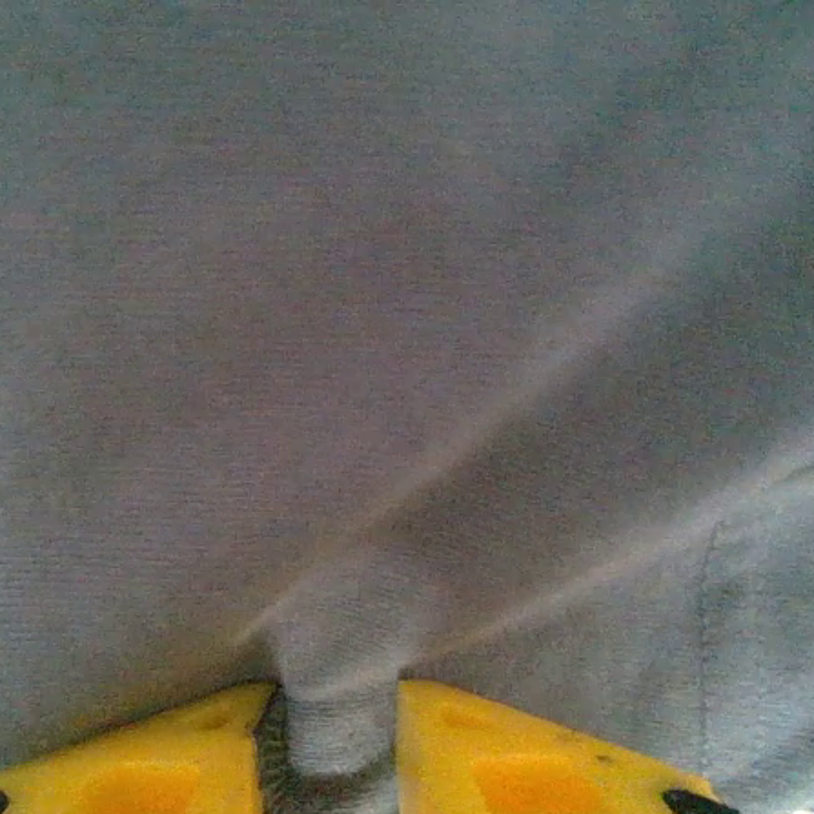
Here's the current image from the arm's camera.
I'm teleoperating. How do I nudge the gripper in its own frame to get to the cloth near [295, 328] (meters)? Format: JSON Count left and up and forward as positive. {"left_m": 0.004, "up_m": 0.051, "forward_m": 0.003}
